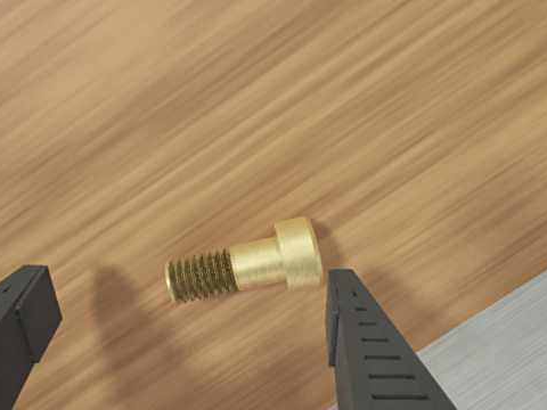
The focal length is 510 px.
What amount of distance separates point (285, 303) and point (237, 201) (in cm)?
3.4

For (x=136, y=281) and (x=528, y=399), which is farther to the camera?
(x=528, y=399)

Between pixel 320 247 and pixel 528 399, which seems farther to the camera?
pixel 528 399

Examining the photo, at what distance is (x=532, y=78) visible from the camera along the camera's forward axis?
5.25 inches

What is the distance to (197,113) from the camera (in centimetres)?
12.8

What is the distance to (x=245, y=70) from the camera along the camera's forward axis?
0.415 ft

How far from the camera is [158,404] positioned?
0.152 m

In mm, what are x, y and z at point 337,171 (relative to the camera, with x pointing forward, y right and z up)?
(136, 17, 9)

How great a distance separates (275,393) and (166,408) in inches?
1.28

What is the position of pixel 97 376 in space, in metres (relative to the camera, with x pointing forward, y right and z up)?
(0.147, -0.050, -0.049)

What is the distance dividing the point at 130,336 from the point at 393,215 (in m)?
0.081

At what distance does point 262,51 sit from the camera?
126 mm

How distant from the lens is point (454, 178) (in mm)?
139

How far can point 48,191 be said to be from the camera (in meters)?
0.131

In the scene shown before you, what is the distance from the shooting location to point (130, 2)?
0.120 m

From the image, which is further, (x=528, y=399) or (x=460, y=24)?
(x=528, y=399)

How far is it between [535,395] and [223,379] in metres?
0.102
